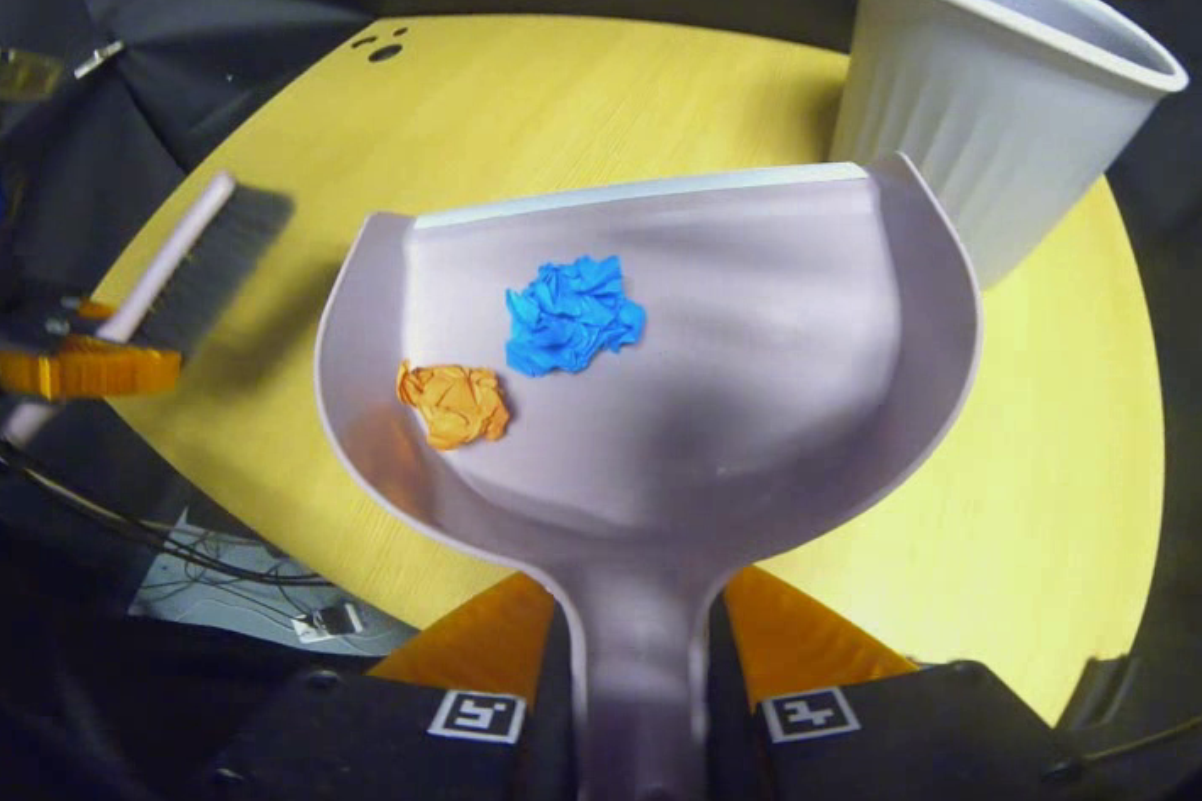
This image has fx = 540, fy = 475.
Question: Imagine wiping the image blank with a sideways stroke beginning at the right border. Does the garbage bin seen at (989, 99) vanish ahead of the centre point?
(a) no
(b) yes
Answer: (b) yes

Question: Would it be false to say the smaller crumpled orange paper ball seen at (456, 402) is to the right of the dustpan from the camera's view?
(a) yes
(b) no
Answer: (a) yes

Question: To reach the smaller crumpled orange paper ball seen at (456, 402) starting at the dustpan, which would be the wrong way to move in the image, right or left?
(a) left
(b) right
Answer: (b) right

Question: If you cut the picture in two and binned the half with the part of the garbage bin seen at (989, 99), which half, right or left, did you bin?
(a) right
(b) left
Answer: (a) right

